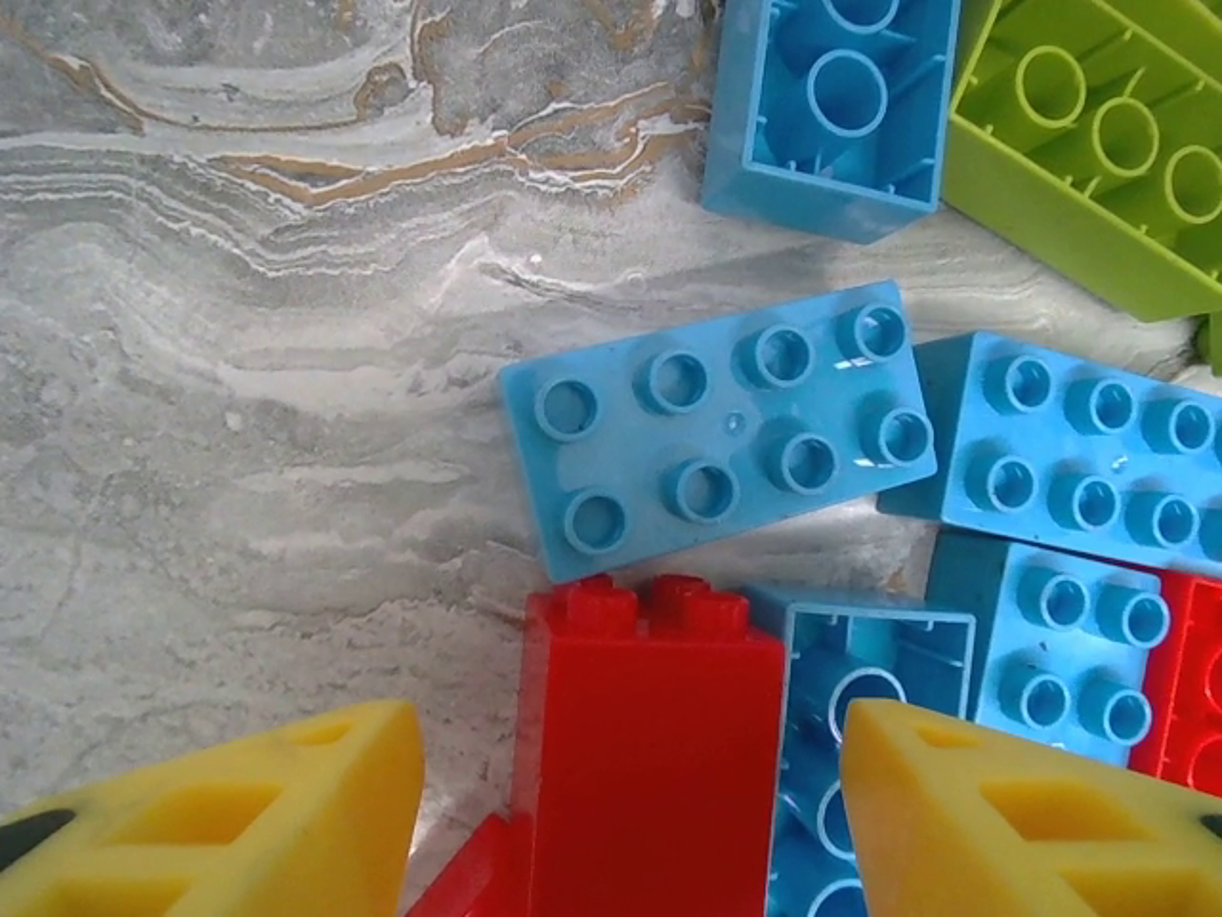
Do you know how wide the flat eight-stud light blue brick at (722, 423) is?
About 3.2 cm.
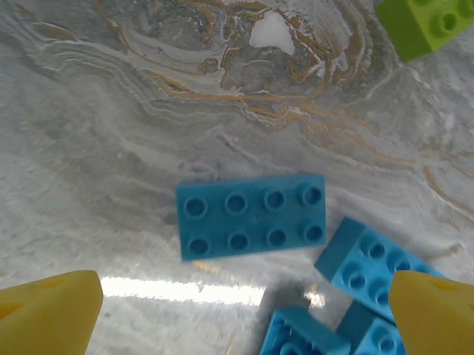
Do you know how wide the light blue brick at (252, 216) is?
About 3.2 cm.
